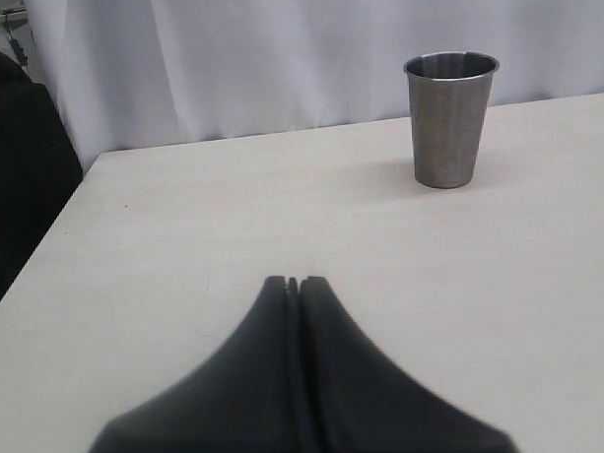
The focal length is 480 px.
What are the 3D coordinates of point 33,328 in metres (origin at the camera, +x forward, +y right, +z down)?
(0.407, -0.221, 0.083)

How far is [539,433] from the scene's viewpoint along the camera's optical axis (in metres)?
0.288

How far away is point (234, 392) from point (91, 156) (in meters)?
0.689

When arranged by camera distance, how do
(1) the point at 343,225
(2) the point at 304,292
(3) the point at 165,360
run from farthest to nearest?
(1) the point at 343,225 → (3) the point at 165,360 → (2) the point at 304,292

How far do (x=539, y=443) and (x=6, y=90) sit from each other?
0.594 metres

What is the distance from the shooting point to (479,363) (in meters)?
0.332

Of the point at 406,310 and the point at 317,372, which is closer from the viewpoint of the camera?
the point at 317,372

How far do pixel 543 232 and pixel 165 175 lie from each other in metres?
0.433

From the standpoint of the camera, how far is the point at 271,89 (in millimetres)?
659

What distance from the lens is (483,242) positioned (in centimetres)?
43.5

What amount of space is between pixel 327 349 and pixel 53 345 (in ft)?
1.219

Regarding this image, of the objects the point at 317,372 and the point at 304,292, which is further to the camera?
the point at 304,292

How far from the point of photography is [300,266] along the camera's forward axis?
43.7cm

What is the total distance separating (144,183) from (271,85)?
214 millimetres

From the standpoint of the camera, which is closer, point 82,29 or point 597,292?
point 597,292

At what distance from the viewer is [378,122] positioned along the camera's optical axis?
2.239 ft

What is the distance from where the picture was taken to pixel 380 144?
623mm

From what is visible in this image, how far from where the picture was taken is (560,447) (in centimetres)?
28.0

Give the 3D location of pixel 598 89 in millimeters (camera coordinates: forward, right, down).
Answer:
(693, 425, -197)

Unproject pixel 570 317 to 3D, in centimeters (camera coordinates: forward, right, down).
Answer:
(35.5, 19.2, 6.5)

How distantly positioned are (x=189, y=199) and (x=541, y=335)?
14.97 inches

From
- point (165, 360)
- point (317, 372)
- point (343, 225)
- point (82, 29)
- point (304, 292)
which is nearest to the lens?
point (317, 372)

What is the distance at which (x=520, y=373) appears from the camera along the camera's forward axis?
322 millimetres
